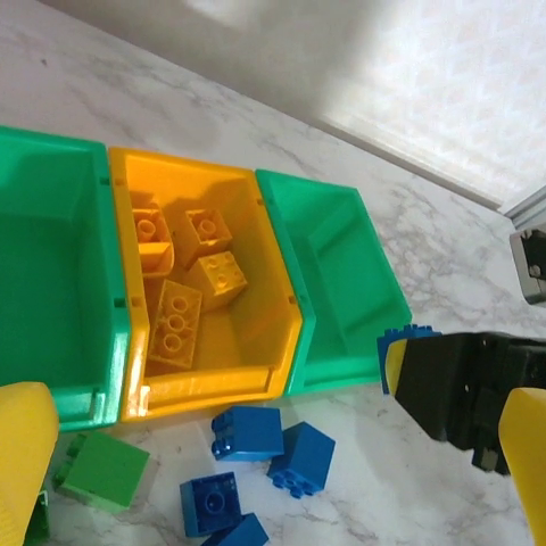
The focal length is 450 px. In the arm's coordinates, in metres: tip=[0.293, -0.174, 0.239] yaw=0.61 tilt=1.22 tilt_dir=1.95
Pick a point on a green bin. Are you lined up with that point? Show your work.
Green bin: at (349, 295)
Going straight down, the gripper lands at: (68, 524)
Error right in the picture ≈ 0.200 m
Error up in the picture ≈ 0.210 m
Picture right, in the arm's axes = (cos(yaw), sin(yaw)) = (cos(0.61), sin(0.61)) = (0.820, 0.573)
Picture up, in the arm's axes = (-sin(yaw), cos(yaw)) = (-0.573, 0.820)
Move = error right · picture right + error up · picture up = 0.200 · (0.820, 0.573) + 0.210 · (-0.573, 0.820) = (0.044, 0.287) m
Target = tip + move = (0.293, -0.174) + (0.044, 0.287) = (0.337, 0.113) m
Distance to move = √(0.044² + 0.287²) = 0.290 m
Lined up (within 0.02 m)? 0.290 ≥ 0.02, so no
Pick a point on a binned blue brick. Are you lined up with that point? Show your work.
Binned blue brick: at (248, 432)
Going straight down, the gripper lands at: (68, 524)
Error right in the picture ≈ 0.096 m
Error up in the picture ≈ 0.061 m
Picture right, in the arm's axes = (cos(yaw), sin(yaw)) = (cos(0.61), sin(0.61)) = (0.820, 0.573)
Picture up, in the arm's axes = (-sin(yaw), cos(yaw)) = (-0.573, 0.820)
Move = error right · picture right + error up · picture up = 0.096 · (0.820, 0.573) + 0.061 · (-0.573, 0.820) = (0.044, 0.105) m
Target = tip + move = (0.293, -0.174) + (0.044, 0.105) = (0.337, -0.069) m
Distance to move = √(0.044² + 0.105²) = 0.114 m
Lined up (within 0.02 m)? 0.114 ≥ 0.02, so no
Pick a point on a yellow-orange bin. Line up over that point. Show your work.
Yellow-orange bin: at (246, 340)
Going straight down, the gripper lands at: (68, 524)
Error right in the picture ≈ 0.097 m
Error up in the picture ≈ 0.137 m
Picture right, in the arm's axes = (cos(yaw), sin(yaw)) = (cos(0.61), sin(0.61)) = (0.820, 0.573)
Picture up, in the arm's axes = (-sin(yaw), cos(yaw)) = (-0.573, 0.820)
Move = error right · picture right + error up · picture up = 0.097 · (0.820, 0.573) + 0.137 · (-0.573, 0.820) = (0.001, 0.168) m
Target = tip + move = (0.293, -0.174) + (0.001, 0.168) = (0.294, -0.006) m
Distance to move = √(0.001² + 0.168²) = 0.168 m
Lined up before the move (within 0.02 m)? 0.168 ≥ 0.02, so no
